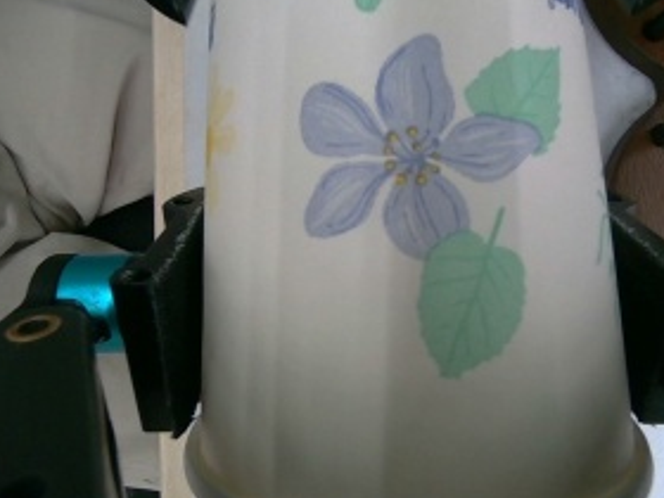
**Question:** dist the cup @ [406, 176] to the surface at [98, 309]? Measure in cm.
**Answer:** Looks like 4.6 cm.

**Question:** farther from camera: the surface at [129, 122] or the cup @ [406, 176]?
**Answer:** the surface at [129, 122]

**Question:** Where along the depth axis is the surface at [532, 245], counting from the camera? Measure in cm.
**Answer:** Somewhere near 5.6 cm.

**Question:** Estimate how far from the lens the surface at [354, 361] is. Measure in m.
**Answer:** Roughly 0.056 m from the viewpoint.

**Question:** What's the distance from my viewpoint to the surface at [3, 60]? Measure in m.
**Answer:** The surface at [3, 60] sits about 0.343 m away.

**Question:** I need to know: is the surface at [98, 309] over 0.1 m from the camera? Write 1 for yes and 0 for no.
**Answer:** 0

